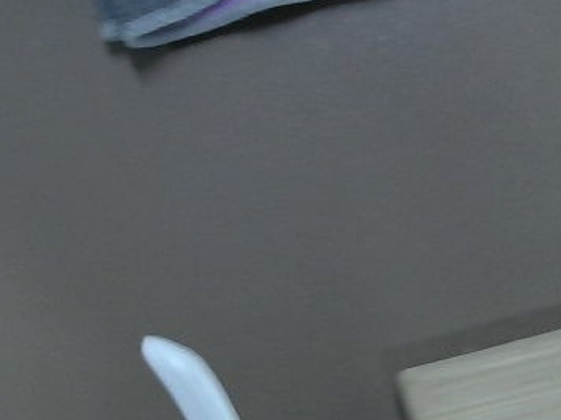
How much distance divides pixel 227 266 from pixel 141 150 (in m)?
0.054

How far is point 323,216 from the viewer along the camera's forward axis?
0.260 meters

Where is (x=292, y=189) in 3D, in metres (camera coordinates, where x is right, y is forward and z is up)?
(0.004, 0.261, 0.007)

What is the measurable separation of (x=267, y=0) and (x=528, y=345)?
14.4cm

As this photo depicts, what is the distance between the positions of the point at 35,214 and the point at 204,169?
6.7cm

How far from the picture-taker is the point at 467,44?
0.258 meters

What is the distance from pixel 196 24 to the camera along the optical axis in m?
0.261

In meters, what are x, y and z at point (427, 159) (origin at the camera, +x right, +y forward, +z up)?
(0.050, 0.257, 0.017)

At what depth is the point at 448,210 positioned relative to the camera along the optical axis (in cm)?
25.6

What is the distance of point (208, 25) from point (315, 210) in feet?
0.249

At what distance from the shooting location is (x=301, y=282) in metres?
0.259

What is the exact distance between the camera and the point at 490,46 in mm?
257

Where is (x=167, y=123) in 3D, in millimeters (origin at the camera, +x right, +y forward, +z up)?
(-41, 266, 32)

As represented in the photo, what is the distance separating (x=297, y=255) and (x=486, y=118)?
0.079 meters

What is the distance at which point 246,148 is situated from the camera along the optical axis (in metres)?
0.263

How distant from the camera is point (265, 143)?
0.263m

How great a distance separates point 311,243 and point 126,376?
0.275 feet

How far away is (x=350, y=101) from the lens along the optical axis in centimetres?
26.1
